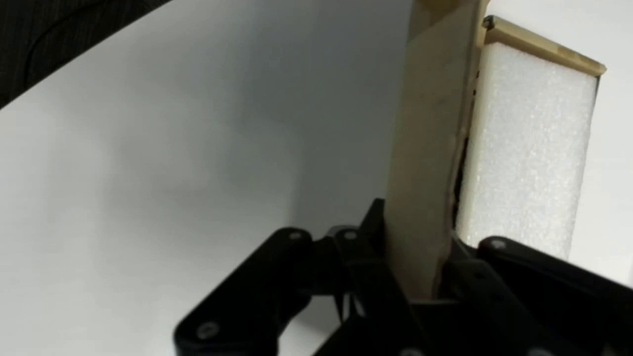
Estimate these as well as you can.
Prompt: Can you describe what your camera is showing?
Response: A black gripper is holding an upright tan piece, with a white foam-like block behind it and a plain white surface around them.

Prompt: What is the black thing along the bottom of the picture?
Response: Your gripper

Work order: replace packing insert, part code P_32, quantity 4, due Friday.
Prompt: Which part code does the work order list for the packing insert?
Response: The work order lists part code P_32.

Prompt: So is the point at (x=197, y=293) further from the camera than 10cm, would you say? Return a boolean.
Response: True

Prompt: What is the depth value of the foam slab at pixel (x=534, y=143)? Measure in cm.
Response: 24.5cm.

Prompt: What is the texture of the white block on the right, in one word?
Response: Porous

